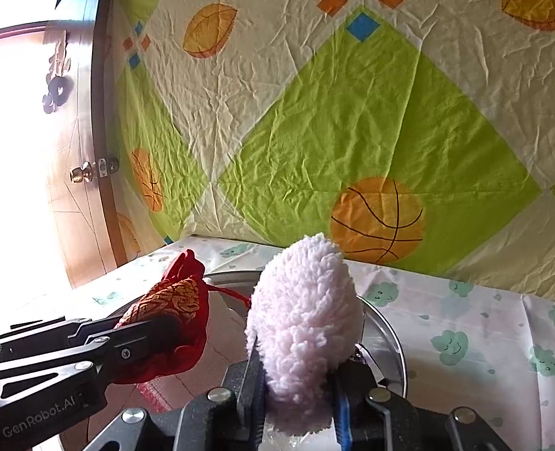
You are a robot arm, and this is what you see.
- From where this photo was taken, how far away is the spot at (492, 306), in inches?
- About 11.7 inches.
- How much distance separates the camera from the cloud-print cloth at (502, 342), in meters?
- About 0.230 meters.
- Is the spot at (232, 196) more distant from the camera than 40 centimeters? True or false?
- True.
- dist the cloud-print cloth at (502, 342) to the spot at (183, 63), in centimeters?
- About 70.4 centimeters.
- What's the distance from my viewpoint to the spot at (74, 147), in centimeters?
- About 74.9 centimeters.
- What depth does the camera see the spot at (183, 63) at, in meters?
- About 0.502 meters.
